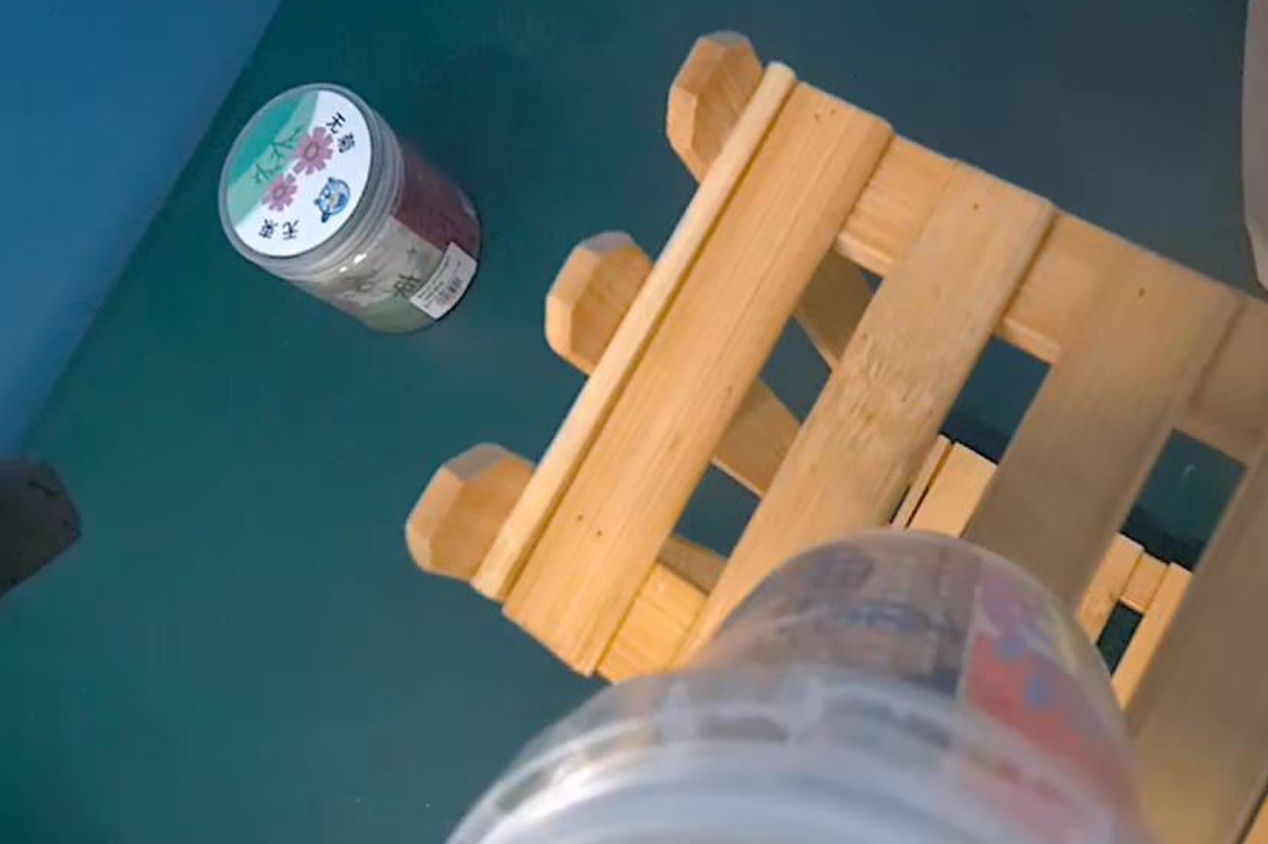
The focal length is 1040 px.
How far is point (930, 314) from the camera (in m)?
0.166
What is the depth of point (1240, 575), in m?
0.147
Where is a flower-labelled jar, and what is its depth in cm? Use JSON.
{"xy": [347, 214], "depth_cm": 44.7}
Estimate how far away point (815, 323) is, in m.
0.178
